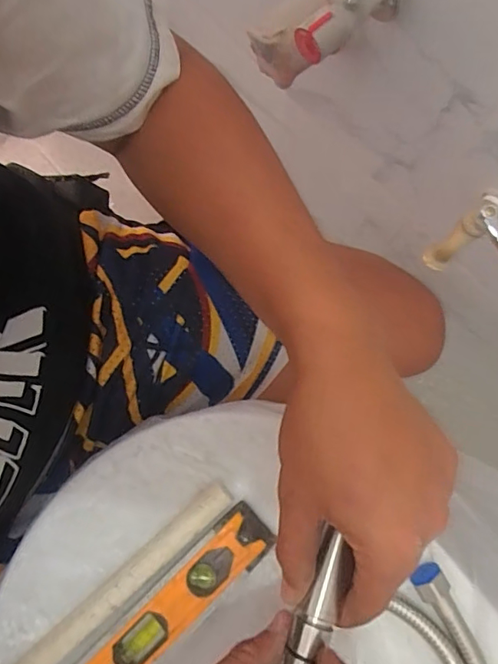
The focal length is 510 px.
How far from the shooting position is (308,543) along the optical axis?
0.27 metres

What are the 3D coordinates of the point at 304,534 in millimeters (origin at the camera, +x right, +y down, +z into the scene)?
(28, 102, 265)

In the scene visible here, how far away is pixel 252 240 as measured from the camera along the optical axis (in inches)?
11.17

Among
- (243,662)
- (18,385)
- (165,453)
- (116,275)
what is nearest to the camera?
(243,662)

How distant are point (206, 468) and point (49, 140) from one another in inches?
27.86

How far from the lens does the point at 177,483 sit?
0.40m

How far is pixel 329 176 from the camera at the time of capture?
2.208ft

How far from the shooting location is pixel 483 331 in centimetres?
64.4

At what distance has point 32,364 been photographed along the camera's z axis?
1.177ft

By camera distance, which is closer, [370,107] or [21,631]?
[21,631]

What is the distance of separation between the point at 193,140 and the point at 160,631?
1.091 feet

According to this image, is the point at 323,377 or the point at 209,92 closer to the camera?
the point at 323,377

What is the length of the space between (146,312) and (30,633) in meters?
0.26

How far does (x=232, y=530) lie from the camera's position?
37.7 centimetres

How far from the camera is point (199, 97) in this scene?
1.017ft

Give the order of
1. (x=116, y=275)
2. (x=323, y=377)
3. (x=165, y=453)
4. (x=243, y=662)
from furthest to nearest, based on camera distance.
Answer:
(x=116, y=275), (x=165, y=453), (x=243, y=662), (x=323, y=377)

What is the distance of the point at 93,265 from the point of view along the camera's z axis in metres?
0.46

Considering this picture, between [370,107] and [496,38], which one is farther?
[370,107]

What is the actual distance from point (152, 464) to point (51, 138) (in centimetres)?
68.7

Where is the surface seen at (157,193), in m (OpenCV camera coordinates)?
(-0.063, -0.096, 0.344)

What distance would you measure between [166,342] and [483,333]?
417 millimetres

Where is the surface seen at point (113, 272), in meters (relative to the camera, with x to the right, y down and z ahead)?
(-0.123, -0.056, 0.464)

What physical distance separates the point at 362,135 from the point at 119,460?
41.3cm
